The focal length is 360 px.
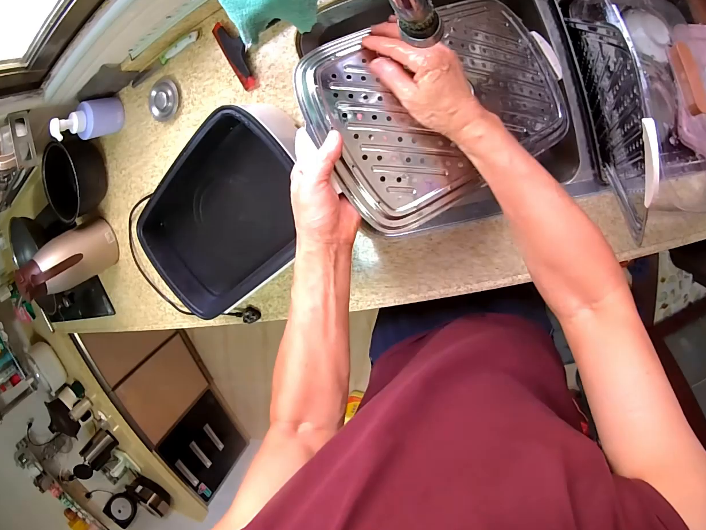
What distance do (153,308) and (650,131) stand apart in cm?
100.8

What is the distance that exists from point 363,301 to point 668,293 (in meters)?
1.428

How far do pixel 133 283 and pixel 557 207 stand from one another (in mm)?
935

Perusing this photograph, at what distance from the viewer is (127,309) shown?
0.868 meters

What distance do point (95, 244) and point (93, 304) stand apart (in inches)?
69.55

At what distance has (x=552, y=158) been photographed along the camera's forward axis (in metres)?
0.550

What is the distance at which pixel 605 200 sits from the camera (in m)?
0.425

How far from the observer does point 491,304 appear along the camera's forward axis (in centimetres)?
57.6

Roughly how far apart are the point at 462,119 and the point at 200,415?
2.276 metres

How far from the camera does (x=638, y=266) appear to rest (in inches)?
44.89

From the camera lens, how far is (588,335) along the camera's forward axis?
0.880 ft

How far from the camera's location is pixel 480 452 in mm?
224

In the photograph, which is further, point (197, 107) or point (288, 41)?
point (197, 107)

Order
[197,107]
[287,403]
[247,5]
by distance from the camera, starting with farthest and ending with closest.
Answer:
[197,107] → [287,403] → [247,5]

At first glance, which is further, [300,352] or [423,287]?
[423,287]

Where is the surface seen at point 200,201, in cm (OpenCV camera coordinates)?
(-26.6, -10.8, 57.2)

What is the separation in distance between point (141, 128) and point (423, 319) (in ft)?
2.252

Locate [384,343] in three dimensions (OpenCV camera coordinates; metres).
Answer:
(0.059, 0.149, 0.662)

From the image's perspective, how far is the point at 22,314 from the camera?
1.276 metres

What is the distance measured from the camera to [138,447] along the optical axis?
1531 millimetres

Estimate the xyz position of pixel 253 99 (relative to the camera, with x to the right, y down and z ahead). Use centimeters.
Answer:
(-16.2, -26.5, 51.4)

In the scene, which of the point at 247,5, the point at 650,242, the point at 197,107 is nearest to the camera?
the point at 247,5

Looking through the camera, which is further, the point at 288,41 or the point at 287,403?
the point at 288,41
